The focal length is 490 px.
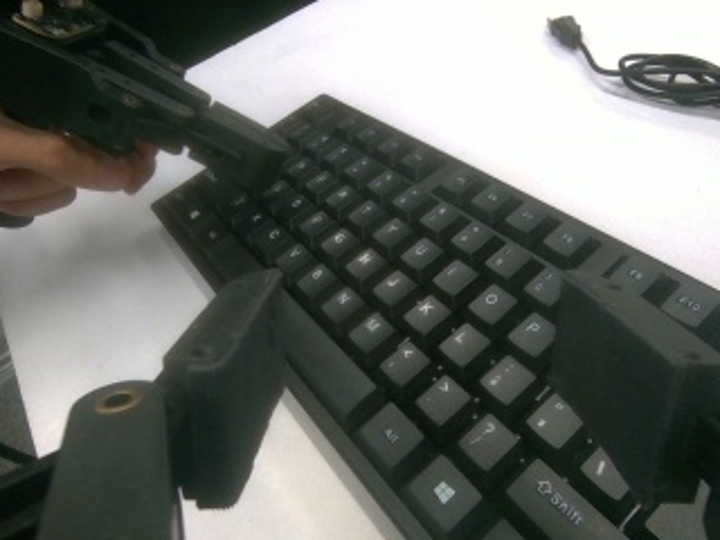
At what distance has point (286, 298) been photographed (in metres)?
0.204

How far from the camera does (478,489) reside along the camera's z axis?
0.464 ft

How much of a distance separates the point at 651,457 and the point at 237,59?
0.447 metres

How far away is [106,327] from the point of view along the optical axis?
0.811 ft

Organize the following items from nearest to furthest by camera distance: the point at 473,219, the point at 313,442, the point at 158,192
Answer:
the point at 313,442
the point at 473,219
the point at 158,192

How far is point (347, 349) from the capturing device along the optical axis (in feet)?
0.606

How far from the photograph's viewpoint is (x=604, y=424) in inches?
3.21

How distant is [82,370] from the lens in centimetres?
23.2

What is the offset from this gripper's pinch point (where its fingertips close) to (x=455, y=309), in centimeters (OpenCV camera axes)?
(2.3, 0.8, 6.9)

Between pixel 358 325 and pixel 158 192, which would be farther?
pixel 158 192

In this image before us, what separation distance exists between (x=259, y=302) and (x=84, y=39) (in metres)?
0.189

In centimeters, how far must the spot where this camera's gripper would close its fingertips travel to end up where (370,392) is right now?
6.4

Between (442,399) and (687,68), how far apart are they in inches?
9.12

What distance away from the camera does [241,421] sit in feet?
0.244

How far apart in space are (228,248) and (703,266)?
0.205 meters

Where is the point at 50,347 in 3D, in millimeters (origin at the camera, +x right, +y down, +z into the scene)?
(-154, 39, 247)

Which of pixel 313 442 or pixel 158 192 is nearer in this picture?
pixel 313 442

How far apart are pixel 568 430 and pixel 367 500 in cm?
6.9

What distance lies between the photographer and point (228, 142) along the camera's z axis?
0.735 feet

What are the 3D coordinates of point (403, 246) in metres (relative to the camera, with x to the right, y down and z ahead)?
(0.019, -0.010, 0.208)

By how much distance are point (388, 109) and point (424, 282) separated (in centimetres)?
16.8

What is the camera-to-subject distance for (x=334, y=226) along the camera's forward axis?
0.739ft

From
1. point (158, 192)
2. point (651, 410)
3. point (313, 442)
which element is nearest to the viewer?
point (651, 410)

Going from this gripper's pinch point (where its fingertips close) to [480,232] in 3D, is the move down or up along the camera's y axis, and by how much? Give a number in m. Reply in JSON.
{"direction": "up", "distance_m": 0.022}

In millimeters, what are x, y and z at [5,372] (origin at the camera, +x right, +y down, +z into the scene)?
(-812, 235, 1141)

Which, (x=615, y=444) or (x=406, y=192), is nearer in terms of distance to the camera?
(x=615, y=444)

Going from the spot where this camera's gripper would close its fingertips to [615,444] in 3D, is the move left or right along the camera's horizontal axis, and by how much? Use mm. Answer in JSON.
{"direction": "right", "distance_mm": 29}
